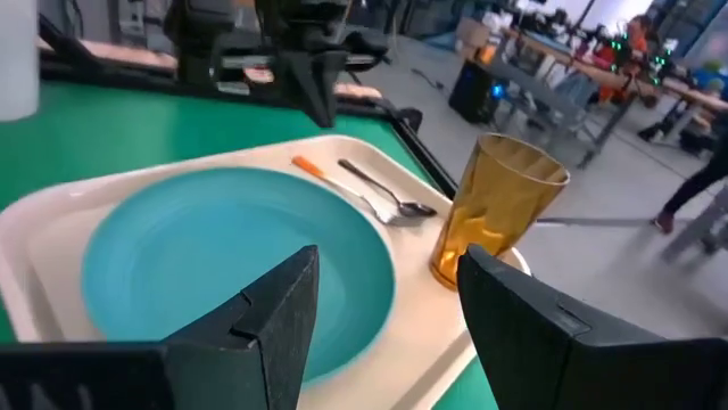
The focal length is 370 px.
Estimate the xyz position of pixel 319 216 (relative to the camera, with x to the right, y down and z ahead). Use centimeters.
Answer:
(-4.6, 1.6, 41.3)

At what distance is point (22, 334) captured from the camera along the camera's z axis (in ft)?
0.788

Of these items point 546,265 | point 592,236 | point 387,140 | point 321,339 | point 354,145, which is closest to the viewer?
point 321,339

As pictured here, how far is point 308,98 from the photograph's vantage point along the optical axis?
0.360 metres

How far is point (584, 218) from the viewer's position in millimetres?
2511

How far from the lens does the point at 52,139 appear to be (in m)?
0.413

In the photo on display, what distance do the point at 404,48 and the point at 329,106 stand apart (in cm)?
510.4

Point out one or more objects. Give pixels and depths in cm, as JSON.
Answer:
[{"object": "red-handled fork", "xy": [309, 167], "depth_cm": 50.7}, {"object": "tray", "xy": [423, 313], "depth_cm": 36.4}, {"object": "metal spoon", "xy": [414, 210], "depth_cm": 49.5}]

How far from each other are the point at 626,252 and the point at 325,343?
2664 millimetres

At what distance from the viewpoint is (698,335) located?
6.134 ft

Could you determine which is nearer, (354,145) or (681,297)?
(354,145)

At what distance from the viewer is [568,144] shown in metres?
3.138

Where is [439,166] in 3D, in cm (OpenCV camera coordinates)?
(12.9, -5.8, 60.7)

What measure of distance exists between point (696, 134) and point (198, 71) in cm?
547.6

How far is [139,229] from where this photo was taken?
32.5 centimetres

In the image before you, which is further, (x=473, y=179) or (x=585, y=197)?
(x=585, y=197)

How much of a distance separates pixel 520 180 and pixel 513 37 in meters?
3.583

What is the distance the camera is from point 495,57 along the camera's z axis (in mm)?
3470
